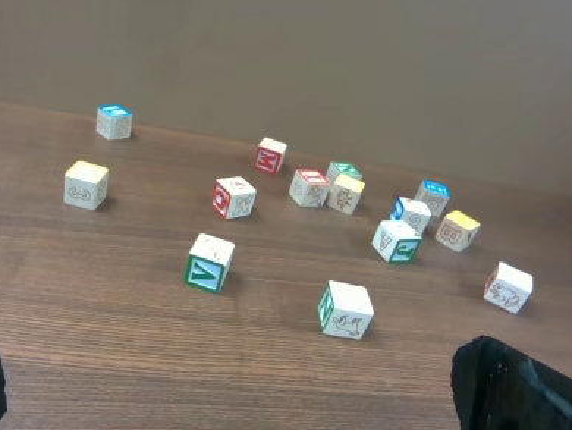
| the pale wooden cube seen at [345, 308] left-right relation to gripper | Right. |
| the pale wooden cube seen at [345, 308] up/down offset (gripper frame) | Down 15 cm. |
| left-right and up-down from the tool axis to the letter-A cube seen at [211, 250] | Left 2 cm and down 13 cm. |
